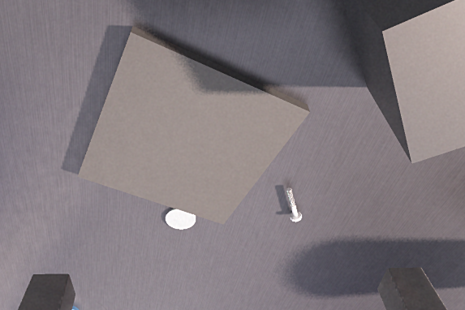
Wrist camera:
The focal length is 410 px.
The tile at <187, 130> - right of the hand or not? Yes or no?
no
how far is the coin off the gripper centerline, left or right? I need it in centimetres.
left 1.9 centimetres
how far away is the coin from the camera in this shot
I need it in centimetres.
approximately 26.5 centimetres
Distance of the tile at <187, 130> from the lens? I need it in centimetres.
approximately 21.2 centimetres
